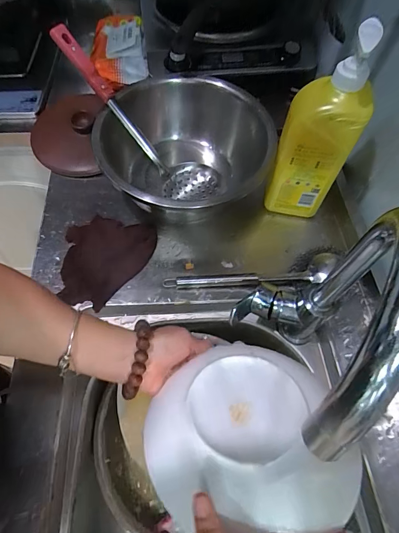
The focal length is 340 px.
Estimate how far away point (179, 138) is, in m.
0.49
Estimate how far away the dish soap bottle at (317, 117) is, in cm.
44.9
